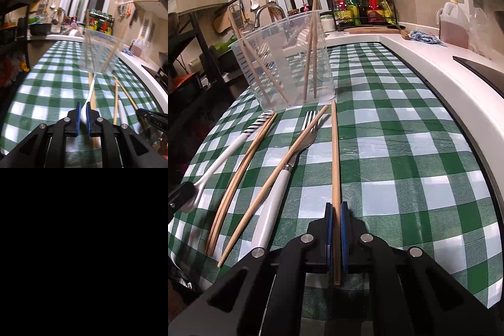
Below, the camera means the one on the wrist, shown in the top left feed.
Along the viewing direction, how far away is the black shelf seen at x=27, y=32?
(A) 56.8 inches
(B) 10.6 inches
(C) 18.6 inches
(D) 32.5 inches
(C)

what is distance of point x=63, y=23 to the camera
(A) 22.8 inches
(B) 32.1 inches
(B)

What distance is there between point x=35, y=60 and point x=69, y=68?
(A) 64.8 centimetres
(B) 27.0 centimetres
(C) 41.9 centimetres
(A)

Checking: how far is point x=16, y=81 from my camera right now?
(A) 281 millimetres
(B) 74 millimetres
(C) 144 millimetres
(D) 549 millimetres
(D)

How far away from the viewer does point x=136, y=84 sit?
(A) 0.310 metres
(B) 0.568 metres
(A)

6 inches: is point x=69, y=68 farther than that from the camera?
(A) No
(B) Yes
(B)

